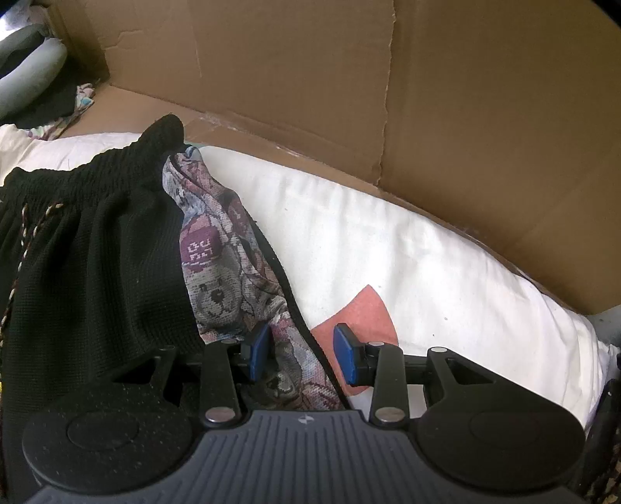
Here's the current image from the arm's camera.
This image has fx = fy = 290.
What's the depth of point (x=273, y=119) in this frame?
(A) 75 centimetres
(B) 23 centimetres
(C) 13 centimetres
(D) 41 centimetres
(B) 23 centimetres
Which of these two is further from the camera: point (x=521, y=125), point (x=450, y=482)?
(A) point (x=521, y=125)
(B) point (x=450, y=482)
(A) point (x=521, y=125)
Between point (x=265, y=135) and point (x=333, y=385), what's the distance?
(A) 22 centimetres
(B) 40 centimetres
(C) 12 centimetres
(A) 22 centimetres
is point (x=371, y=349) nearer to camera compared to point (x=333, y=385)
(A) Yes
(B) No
(A) Yes
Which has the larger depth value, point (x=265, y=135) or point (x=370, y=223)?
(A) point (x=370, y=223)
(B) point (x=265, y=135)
(B) point (x=265, y=135)
